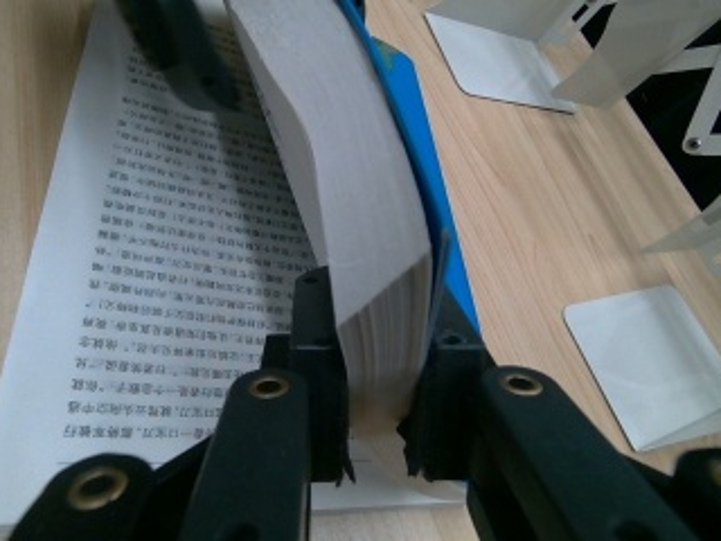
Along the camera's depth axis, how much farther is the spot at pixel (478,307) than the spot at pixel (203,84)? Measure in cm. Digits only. 13.8
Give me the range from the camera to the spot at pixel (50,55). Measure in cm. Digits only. 20.9
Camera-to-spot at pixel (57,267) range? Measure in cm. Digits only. 16.8
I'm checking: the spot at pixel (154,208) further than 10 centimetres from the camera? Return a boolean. True
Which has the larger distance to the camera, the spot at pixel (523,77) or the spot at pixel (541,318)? spot at pixel (523,77)
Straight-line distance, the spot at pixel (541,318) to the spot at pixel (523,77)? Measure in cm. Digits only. 23.0
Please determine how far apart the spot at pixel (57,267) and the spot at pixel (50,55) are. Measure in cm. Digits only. 10.8
